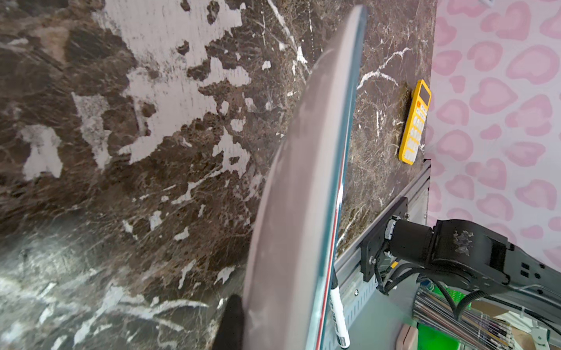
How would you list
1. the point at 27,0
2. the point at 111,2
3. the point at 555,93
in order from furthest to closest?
the point at 555,93 > the point at 111,2 > the point at 27,0

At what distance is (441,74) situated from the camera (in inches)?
26.18

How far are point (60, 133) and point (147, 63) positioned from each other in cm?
5.4

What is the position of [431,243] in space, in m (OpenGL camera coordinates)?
(0.229, -0.098, -0.441)

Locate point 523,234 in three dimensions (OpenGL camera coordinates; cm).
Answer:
(54.3, -12.3, -67.1)

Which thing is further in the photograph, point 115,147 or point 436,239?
point 436,239

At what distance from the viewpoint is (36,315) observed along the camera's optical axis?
0.382 feet

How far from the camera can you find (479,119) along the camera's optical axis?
2.139 ft

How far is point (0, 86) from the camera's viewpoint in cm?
9.3

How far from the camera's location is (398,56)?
436 mm

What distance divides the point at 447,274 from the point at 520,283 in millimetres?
79

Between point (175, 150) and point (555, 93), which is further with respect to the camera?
point (555, 93)

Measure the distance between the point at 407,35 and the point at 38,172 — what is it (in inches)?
20.42

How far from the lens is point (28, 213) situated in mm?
107

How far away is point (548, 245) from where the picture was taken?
0.652 meters

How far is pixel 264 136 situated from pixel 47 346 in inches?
6.93

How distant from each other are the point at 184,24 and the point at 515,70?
2.327 feet

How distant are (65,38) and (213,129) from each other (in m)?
0.090

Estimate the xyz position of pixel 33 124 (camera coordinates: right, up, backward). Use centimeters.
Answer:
(-10.9, 2.1, -10.3)

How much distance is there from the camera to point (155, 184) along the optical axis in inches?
5.92

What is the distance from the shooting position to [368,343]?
1.690 ft

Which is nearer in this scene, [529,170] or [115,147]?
[115,147]

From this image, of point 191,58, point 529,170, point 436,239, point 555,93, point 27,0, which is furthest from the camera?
point 529,170
